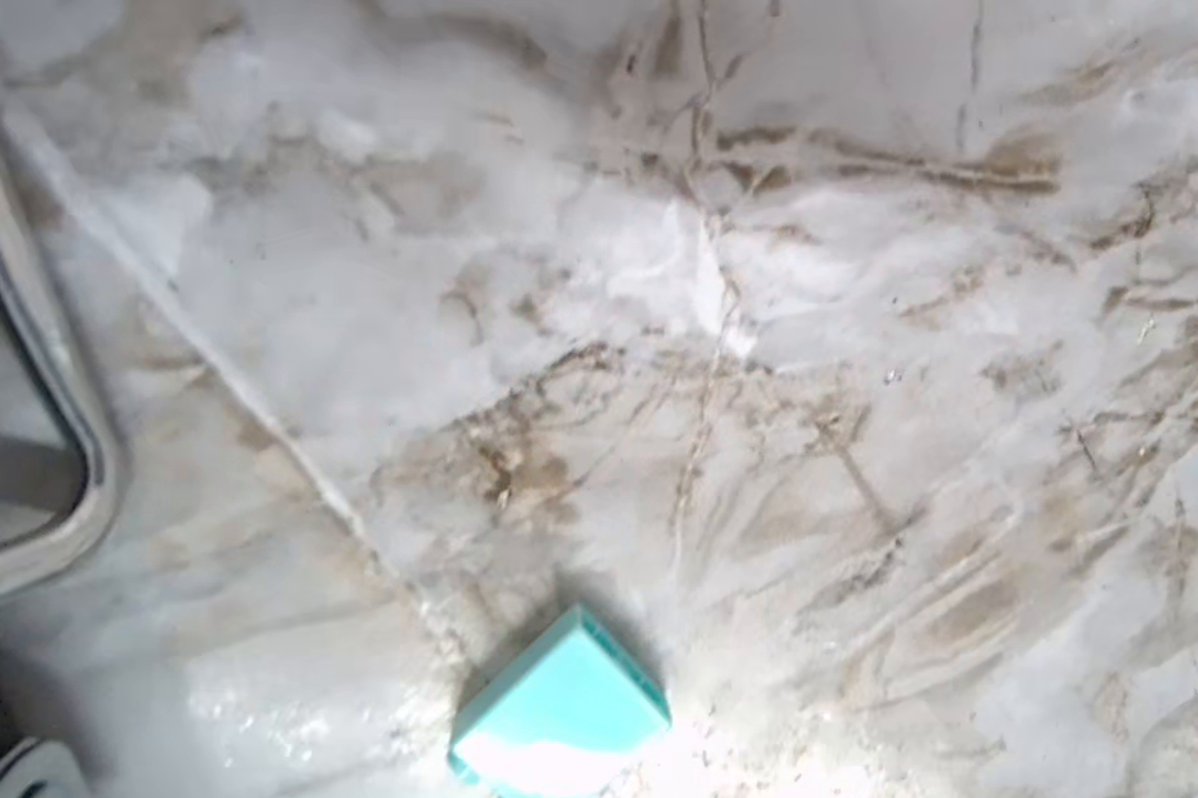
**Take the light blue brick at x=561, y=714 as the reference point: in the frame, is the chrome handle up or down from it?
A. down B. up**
B

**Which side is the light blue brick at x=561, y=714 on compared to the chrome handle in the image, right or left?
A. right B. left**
A

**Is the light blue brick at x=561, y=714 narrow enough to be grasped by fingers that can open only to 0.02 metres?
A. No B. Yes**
A

